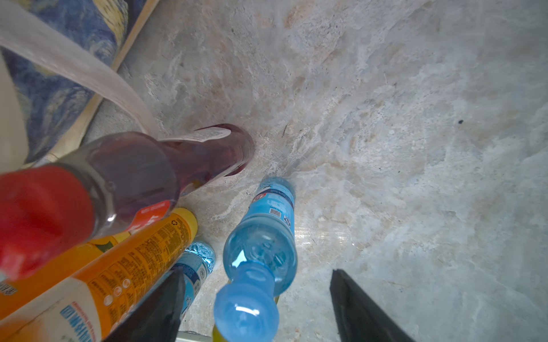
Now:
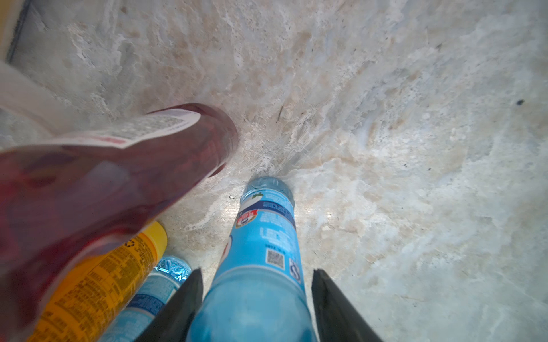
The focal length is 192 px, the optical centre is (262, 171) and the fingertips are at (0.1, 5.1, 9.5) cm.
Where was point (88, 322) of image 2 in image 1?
[152, 266]
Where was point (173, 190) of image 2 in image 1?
[219, 167]
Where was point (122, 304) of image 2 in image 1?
[169, 263]
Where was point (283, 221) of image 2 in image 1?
[284, 200]
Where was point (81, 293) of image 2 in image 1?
[148, 246]
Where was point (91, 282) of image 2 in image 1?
[153, 241]
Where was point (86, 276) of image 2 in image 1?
[150, 237]
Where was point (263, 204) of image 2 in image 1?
[270, 190]
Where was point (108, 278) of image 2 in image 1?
[162, 241]
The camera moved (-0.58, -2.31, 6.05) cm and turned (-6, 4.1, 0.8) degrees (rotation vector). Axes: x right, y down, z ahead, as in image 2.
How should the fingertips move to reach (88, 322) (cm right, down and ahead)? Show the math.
Same point in image 1: (152, 266)
Lens distortion: small
Without the rotation = (152, 266) rotated by (6, -4.1, -0.8) degrees = (140, 247)
Shift in y = 247 - 322 = -75 px
Pixels from centre = 247 - 171 = 76 px
Depth = (focal length * move down - pixels from centre * move ahead) / shift = (192 * (-2.31) - 76 * 6.05) / (-75) = (-443.52 - 459.8) / (-75) = -903.32 / (-75) = 12.0 cm
Right of the camera: about -10.8 cm
Down from the camera: about 8.9 cm
Offset = (right, down, depth) - fingertips = (-10.8, 8.9, 12.0) - (0.1, 5.1, 9.5) = (-10.9, 3.8, 2.5) cm
Would closing now pinch that exact spot? no
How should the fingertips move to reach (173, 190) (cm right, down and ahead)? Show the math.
Same point in image 1: (219, 167)
Lens distortion: small
Without the rotation = (219, 167) rotated by (6, -4.1, -0.8) degrees = (204, 147)
Shift in y = 147 - 190 = -43 px
Pixels from centre = 147 - 171 = -24 px
Depth = (focal length * move down - pixels from centre * move ahead) / shift = (192 * (-2.31) - (-24) * 6.05) / (-43) = (-443.52 - (-145.2)) / (-43) = -298.32 / (-43) = 6.9 cm
Right of the camera = (x - centre x) * depth / focal length = (173 - 262) * 6.9 / 192 = -3.2 cm
Down from the camera = (y - centre y) * depth / focal length = (190 - 171) * 6.9 / 192 = 0.7 cm
Offset = (right, down, depth) - fingertips = (-3.2, 0.7, 6.9) - (0.1, 5.1, 9.5) = (-3.3, -4.4, -2.6) cm
Would closing now pinch that exact spot? no
